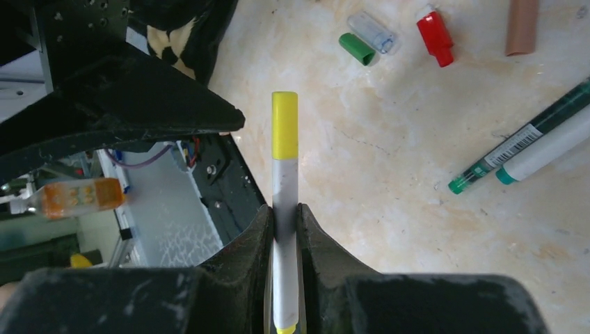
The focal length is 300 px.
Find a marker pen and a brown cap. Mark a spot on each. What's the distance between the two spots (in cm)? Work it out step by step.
Marker pen: pixel (570, 133), depth: about 15.3 cm
Brown cap: pixel (521, 38), depth: about 16.2 cm
Offset across the image: about 5.6 cm
Depth offset = 16.2 - 15.3 = 0.9 cm
Distance = sqrt(offset across the image^2 + depth offset^2) = sqrt(5.6^2 + 0.9^2) = 5.7 cm
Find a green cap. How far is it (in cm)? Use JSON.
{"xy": [361, 51], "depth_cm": 23.1}
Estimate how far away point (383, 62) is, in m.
0.229
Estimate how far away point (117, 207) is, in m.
0.727
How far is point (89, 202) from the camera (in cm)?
67.6
